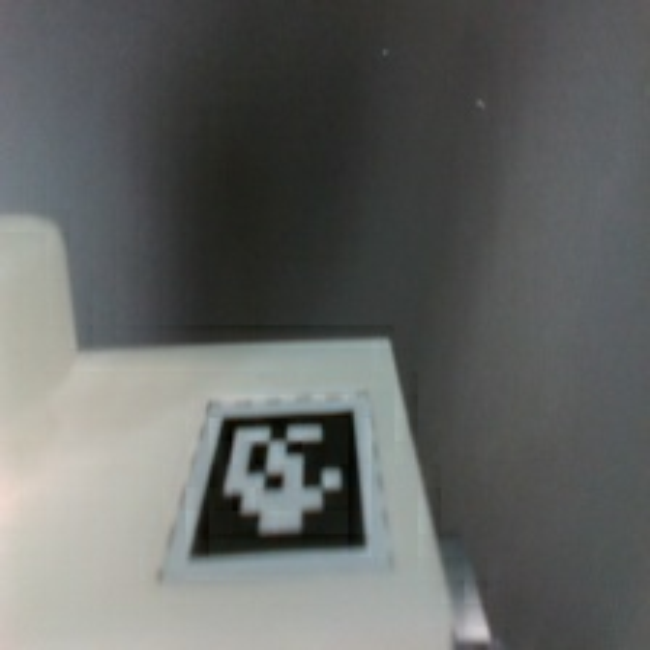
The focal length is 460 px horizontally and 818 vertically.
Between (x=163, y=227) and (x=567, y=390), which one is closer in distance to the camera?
(x=163, y=227)

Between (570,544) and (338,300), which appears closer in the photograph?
(338,300)

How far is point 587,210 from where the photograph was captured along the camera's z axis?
151 millimetres

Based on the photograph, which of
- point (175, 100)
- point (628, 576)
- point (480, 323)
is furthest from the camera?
point (628, 576)

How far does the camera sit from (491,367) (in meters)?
0.158

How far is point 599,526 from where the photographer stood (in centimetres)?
17.3

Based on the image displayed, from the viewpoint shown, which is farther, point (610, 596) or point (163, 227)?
point (610, 596)

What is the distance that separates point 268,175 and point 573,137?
9.7 centimetres

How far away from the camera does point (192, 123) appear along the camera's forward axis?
0.136m

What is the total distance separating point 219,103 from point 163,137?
0.68 inches

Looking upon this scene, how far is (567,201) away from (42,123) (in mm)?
161

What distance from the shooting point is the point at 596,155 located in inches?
5.83

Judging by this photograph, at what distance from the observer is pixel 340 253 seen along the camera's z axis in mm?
147

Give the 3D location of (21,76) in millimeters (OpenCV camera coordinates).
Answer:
(-87, -39, 129)

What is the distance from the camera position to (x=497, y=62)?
14.1cm

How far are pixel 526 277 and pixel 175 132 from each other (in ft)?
0.377

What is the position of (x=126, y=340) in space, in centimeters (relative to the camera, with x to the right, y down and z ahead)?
(-6.4, 0.4, 14.5)

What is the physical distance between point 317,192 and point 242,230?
0.024 metres

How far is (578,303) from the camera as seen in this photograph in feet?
0.514

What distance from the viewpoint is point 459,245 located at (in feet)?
0.491

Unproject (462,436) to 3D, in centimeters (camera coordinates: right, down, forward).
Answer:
(4.7, 2.3, 16.2)

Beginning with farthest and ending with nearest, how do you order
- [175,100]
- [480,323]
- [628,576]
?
[628,576] > [480,323] > [175,100]
